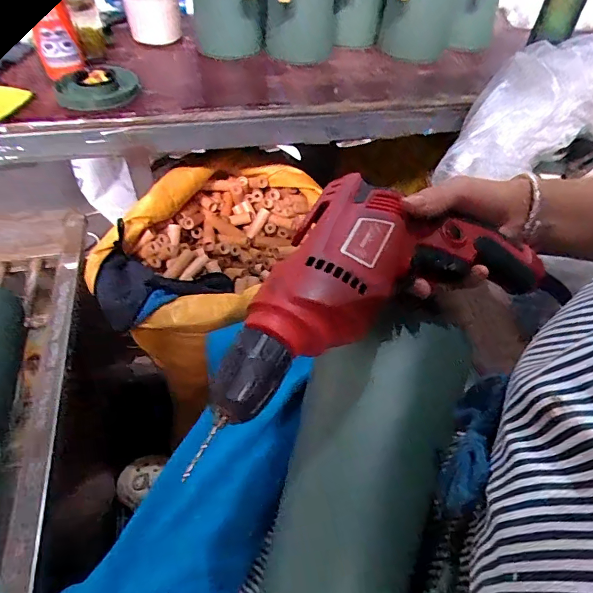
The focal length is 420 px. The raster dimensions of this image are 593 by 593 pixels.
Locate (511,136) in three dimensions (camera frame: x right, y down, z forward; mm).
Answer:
(294, -219, 578)

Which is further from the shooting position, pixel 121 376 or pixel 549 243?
pixel 121 376

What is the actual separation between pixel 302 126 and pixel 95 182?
1061mm

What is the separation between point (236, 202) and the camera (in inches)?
36.33

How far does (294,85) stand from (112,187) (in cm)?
97.8

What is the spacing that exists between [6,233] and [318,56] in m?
0.843

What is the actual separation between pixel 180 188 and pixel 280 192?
0.199 meters

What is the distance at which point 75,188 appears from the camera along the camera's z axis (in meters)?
1.639

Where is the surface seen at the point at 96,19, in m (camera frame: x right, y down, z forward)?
(-0.377, -0.521, 0.797)

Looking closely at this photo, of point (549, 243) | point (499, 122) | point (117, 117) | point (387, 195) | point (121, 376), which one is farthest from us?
point (121, 376)

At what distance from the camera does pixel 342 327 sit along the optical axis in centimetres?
26.2

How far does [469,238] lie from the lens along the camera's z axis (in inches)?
12.42

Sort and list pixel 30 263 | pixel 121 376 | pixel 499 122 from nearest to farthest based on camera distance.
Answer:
1. pixel 499 122
2. pixel 30 263
3. pixel 121 376

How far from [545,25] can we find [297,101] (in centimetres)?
46.7

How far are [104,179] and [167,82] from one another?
0.746m

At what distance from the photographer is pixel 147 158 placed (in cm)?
73.8

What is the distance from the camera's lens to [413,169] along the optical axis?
83.9 cm

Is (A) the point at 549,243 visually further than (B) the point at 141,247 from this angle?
No

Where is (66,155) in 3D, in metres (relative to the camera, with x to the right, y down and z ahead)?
(-0.384, -0.235, 0.706)

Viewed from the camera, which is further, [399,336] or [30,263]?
[30,263]

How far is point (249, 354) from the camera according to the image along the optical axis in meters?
0.235

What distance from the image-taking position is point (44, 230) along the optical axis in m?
0.755

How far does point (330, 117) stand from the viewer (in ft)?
2.356
